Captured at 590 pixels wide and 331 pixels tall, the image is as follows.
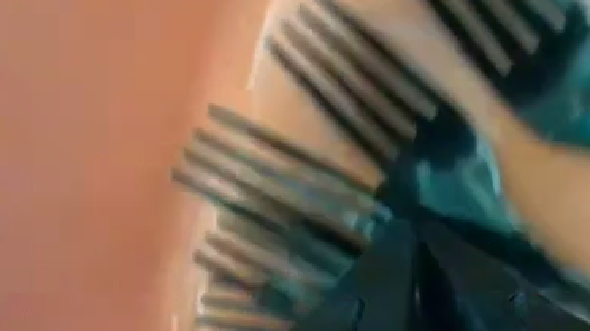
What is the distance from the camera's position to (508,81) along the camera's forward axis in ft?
0.344

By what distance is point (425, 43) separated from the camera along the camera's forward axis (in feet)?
0.364

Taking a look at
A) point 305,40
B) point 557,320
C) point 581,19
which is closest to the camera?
point 557,320

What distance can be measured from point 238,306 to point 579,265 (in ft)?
0.267

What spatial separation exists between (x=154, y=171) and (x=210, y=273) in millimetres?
29

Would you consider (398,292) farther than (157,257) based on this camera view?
No

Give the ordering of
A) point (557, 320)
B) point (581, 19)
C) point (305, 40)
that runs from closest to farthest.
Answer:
point (557, 320) < point (581, 19) < point (305, 40)

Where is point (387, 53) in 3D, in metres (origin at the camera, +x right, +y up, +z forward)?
(0.021, 0.026, 0.115)

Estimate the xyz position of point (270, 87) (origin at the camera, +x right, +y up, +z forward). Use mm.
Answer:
(-6, 19, 127)

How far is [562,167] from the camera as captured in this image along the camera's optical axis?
103 mm

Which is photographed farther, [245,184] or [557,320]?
[245,184]

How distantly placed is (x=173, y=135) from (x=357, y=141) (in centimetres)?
4.6

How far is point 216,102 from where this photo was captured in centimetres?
13.1

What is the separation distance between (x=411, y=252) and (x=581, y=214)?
4.4 cm

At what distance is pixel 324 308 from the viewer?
68 mm

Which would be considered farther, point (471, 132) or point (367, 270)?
point (471, 132)

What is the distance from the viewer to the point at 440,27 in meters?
0.109

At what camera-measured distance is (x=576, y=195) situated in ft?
0.336

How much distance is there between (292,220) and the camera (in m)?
0.125

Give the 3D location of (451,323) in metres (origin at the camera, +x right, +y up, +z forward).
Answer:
(0.024, -0.024, 0.076)

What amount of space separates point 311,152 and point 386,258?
0.046m

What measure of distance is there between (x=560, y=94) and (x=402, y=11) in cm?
3.9

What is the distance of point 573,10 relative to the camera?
97mm
